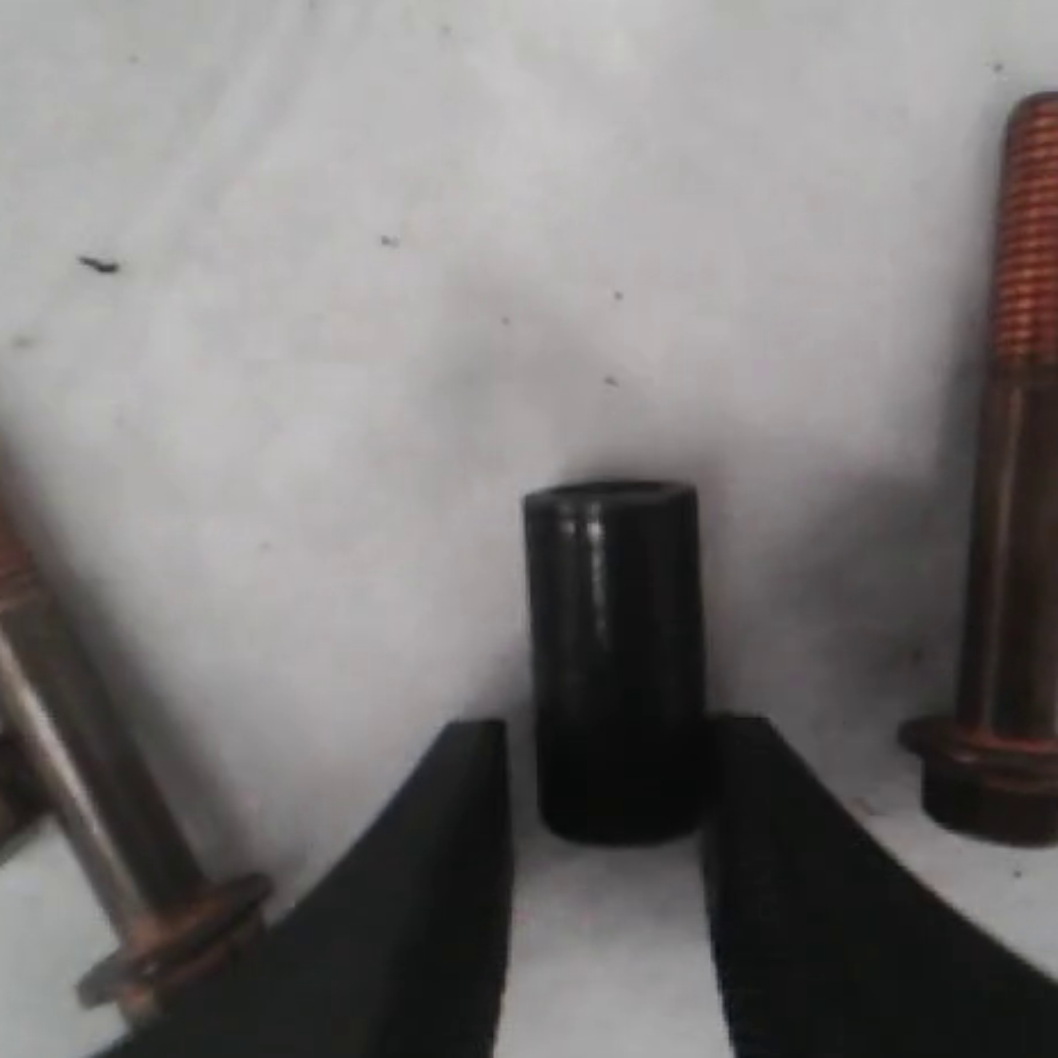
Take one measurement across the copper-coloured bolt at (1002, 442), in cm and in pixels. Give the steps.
True size ≈ 6.4 cm
Edges: (999, 200), (1009, 845)
Apparent size = √((1009 - 999)² + (845 - 200)²) = 645 px
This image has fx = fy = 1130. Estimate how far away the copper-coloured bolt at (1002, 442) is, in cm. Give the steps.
Depth = focal length · true size / apparent size = 1130 · 6.4 / 645 = 11.2 cm
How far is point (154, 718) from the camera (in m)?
0.12
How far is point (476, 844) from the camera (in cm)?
9.5
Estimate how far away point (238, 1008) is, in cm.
6.8
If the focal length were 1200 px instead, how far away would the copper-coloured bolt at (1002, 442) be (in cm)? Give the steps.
Depth = focal length · true size / apparent size = 1200 · 6.4 / 645 = 11.9 cm
